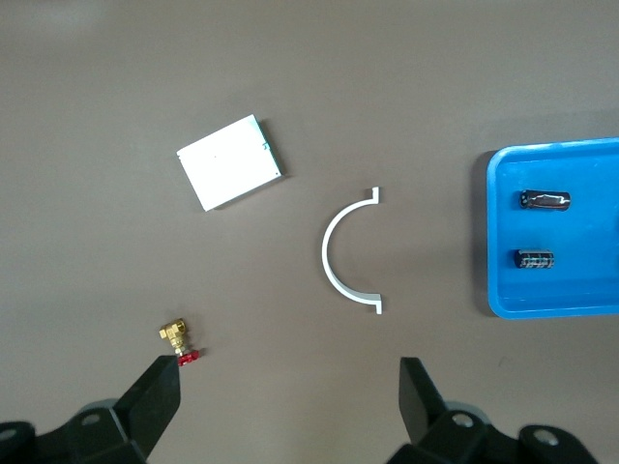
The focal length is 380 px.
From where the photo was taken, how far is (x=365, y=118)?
575 millimetres

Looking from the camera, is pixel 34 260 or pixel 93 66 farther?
pixel 34 260

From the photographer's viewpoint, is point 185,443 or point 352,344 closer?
point 352,344

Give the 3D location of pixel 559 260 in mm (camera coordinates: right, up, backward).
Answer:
(391, -39, -589)

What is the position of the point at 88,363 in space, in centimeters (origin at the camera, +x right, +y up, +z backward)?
(-39.9, -22.8, -66.1)

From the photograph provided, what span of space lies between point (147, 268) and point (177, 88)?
29.7 centimetres

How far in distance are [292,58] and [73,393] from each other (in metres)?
0.695

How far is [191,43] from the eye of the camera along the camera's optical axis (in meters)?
0.572

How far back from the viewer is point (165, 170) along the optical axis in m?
0.603

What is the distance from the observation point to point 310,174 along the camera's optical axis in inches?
23.33

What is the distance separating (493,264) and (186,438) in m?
0.608

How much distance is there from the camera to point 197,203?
0.609 metres

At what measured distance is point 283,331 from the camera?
633mm

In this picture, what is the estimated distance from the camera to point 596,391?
2.032 feet

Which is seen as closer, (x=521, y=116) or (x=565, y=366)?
(x=521, y=116)

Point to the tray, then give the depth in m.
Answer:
(579, 289), 0.593 m

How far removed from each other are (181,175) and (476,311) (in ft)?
1.733

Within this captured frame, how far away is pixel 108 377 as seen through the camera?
66.3cm
